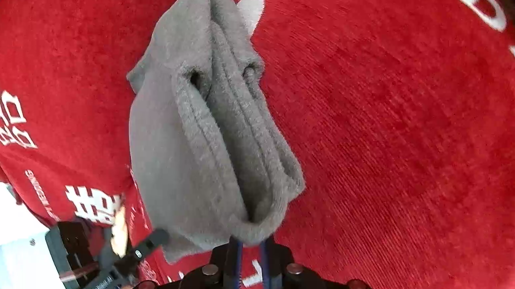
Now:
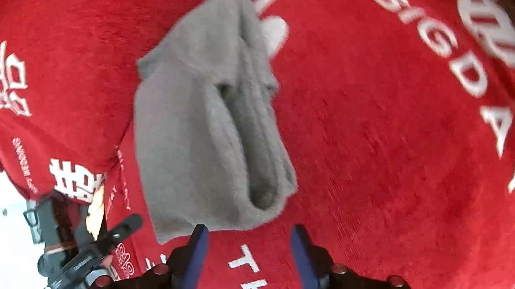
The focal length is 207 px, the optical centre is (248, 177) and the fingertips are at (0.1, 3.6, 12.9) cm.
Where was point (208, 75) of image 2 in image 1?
[178, 67]
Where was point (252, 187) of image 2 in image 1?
[247, 193]
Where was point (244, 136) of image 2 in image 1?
[227, 130]
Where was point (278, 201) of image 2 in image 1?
[275, 208]
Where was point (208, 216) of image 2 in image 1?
[205, 233]
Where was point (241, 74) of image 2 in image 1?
[214, 58]
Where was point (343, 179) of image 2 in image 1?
[364, 165]
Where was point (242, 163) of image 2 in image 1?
[225, 165]
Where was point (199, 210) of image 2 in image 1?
[196, 227]
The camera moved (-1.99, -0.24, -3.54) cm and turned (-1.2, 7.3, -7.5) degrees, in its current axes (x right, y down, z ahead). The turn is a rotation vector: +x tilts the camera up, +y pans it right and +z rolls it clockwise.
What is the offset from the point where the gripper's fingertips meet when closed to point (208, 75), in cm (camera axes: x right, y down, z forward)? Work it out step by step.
Same point in image 1: (178, 67)
Lens distortion: noticeable, but triangulation still works here
Corrected for the turn = (178, 67) rotated by (1.2, -7.3, 7.5) degrees = (163, 45)
Disparity in x = 163 - 208 = -45 px
Pixels from centre = 163 - 248 = -85 px
Depth = (focal length · move right - pixels from centre · move ahead) / disparity = (207 · (-1.99) - (-85) · (-3.54)) / (-45) = (-411.93 - 300.9) / (-45) = -712.83 / (-45) = 15.8 cm
Right of the camera ≈ -3.4 cm
Down from the camera ≈ -8.7 cm
From the fingertips = (right, down, depth) - fingertips = (-3.4, -8.7, 15.8) - (0.1, 3.6, 12.9) = (-3.5, -12.3, 2.9) cm
If I closed now, would that point be between the fingertips? no
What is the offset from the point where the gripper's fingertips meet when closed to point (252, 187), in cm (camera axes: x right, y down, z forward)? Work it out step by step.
Same point in image 1: (247, 193)
Lens distortion: small
Corrected for the turn = (247, 193) rotated by (1.2, -7.3, 7.5) degrees = (219, 187)
Disparity in x = 219 - 252 = -33 px
Pixels from centre = 219 - 248 = -29 px
Depth = (focal length · move right - pixels from centre · move ahead) / disparity = (207 · (-1.99) - (-29) · (-3.54)) / (-33) = (-411.93 - 102.66) / (-33) = -514.59 / (-33) = 15.6 cm
Right of the camera = (x - centre x) · depth / focal length = (252 - 248) · 15.6 / 207 = 0.3 cm
Down from the camera = (y - centre y) · depth / focal length = (187 - 177) · 15.6 / 207 = 0.8 cm
From the fingertips = (right, down, depth) - fingertips = (0.3, 0.8, 15.6) - (0.1, 3.6, 12.9) = (0.2, -2.8, 2.7) cm
If I closed now, would that point be between the fingertips? no
